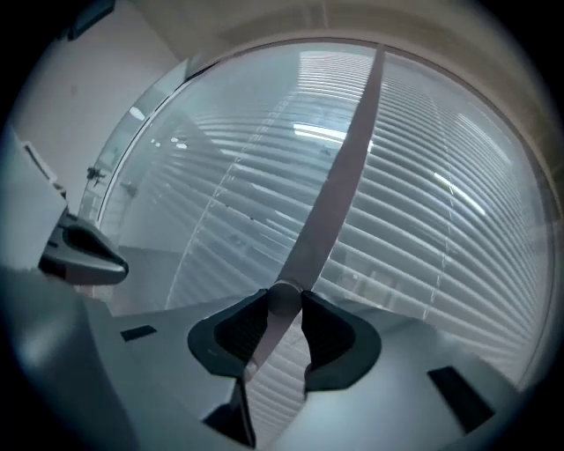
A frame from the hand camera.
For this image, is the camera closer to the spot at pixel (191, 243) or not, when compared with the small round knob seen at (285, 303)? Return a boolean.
False
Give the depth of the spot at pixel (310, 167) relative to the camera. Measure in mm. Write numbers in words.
One hundred fifty-four millimetres.
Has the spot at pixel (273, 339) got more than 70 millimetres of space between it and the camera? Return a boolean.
True
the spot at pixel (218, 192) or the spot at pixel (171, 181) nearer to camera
The spot at pixel (218, 192).
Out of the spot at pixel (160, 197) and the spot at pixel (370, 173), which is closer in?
The spot at pixel (370, 173).
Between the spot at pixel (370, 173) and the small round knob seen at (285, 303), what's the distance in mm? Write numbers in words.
One hundred fifty-nine millimetres.
